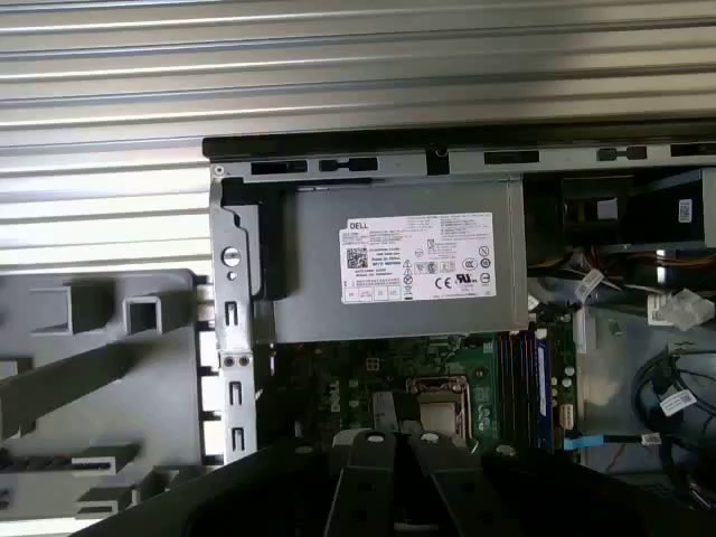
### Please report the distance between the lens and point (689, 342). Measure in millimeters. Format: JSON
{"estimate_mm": 326}

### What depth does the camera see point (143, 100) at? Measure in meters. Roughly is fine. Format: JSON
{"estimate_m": 0.37}

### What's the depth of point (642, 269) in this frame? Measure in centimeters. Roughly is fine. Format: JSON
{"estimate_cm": 35}

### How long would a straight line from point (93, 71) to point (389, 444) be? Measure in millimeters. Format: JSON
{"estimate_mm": 410}

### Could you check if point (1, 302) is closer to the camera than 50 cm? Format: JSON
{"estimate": true}

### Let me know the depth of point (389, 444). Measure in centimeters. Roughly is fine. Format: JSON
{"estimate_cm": 11}

